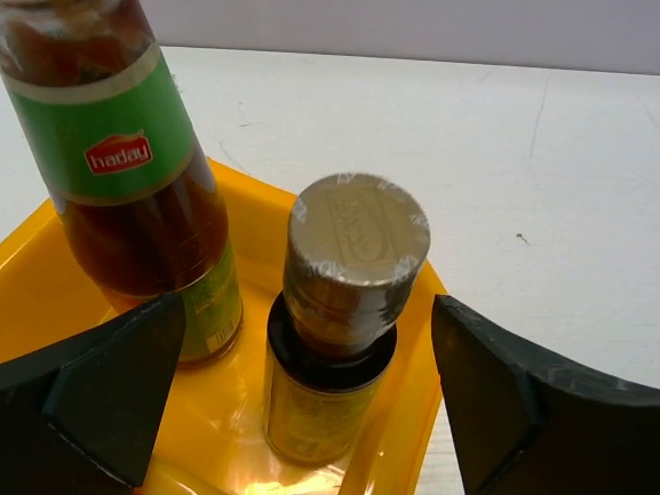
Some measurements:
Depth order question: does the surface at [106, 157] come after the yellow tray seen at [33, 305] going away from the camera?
no
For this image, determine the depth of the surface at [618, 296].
It's about 26.7 cm away.
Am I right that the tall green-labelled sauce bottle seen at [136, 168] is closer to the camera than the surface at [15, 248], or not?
yes
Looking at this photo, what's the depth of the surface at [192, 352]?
Depth: 19.7 cm.
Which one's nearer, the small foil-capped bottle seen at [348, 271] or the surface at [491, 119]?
Pretty sure it's the small foil-capped bottle seen at [348, 271].
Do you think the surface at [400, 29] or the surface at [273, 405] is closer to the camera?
The surface at [273, 405] is in front.
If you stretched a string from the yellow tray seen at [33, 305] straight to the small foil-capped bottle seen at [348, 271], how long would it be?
The distance is about 15.5 cm.
